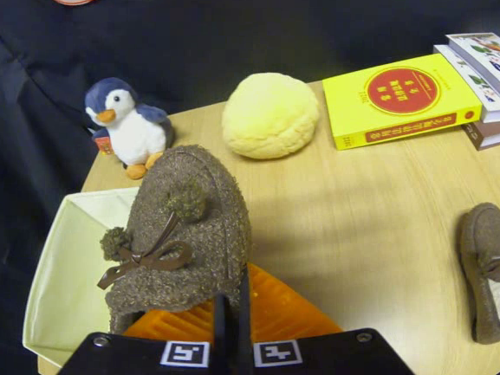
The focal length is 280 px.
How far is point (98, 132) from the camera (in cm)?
56.5
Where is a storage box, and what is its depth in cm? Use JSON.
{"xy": [65, 309], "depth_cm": 26.5}
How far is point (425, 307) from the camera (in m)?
0.24
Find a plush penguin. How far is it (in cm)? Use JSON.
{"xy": [134, 123], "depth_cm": 52.8}
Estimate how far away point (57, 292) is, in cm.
26.7
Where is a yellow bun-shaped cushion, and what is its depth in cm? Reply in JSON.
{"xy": [269, 116], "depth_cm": 42.9}
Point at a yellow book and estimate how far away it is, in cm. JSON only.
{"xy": [400, 99], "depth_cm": 42.7}
